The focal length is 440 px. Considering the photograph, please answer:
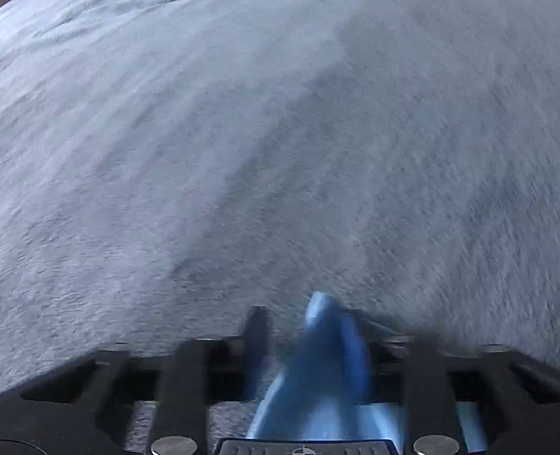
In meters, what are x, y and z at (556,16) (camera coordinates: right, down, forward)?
(0.232, -0.180, 0.295)

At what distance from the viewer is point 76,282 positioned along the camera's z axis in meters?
0.214

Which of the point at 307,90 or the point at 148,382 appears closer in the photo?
the point at 148,382

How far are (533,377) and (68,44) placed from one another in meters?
0.550

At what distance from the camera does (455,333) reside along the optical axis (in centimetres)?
15.7

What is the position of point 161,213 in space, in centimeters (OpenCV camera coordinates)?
(-6.3, -0.7, 23.2)

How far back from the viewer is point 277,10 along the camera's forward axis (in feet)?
1.234

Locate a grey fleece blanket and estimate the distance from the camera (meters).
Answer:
(244, 110), 0.277 meters

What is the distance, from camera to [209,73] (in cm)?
31.9

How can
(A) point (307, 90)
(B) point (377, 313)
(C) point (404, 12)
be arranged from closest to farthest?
(B) point (377, 313) < (A) point (307, 90) < (C) point (404, 12)

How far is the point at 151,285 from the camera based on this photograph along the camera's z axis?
0.203 m

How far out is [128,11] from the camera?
1.576 feet

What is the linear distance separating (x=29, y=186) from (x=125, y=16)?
293 mm

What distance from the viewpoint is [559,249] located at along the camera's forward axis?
0.167 m

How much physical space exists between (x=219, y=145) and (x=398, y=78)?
121 millimetres

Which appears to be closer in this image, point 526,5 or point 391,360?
point 391,360

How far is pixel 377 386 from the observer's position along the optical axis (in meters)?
0.095

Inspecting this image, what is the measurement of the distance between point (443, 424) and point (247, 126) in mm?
225
